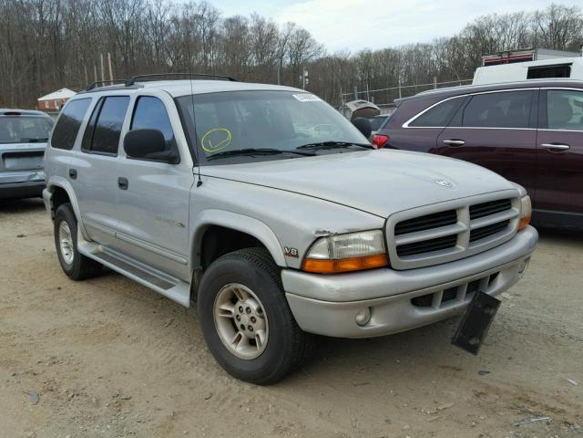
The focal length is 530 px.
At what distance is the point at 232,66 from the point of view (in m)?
61.1

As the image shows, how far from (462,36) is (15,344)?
62.4 metres

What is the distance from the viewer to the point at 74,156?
4961mm

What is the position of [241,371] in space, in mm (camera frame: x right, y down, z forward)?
(-296, 909, 3180)

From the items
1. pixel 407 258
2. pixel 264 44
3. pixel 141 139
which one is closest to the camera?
pixel 407 258

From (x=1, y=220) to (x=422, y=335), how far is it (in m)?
7.47

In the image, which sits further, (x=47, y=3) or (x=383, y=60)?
(x=47, y=3)

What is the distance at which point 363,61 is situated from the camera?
5959 centimetres

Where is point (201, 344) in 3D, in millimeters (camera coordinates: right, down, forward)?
(-639, 892, 3801)

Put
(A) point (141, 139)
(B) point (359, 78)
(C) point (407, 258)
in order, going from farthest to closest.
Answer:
(B) point (359, 78) > (A) point (141, 139) > (C) point (407, 258)

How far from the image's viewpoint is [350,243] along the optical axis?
263 cm

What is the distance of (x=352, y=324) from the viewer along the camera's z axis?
105 inches

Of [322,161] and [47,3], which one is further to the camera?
[47,3]

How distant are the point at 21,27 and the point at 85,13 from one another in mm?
8806

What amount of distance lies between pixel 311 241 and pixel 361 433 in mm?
1005

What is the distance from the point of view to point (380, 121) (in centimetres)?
1603

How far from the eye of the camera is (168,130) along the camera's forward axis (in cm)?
375

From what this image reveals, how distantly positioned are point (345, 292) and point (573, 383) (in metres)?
1.57

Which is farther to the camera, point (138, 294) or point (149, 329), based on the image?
point (138, 294)

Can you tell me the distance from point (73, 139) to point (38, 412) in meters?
2.88

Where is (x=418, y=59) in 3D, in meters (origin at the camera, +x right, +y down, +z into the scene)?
(14.34, -17.93, 60.19)

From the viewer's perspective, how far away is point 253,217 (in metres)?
2.93

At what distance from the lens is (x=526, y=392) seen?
3.00m
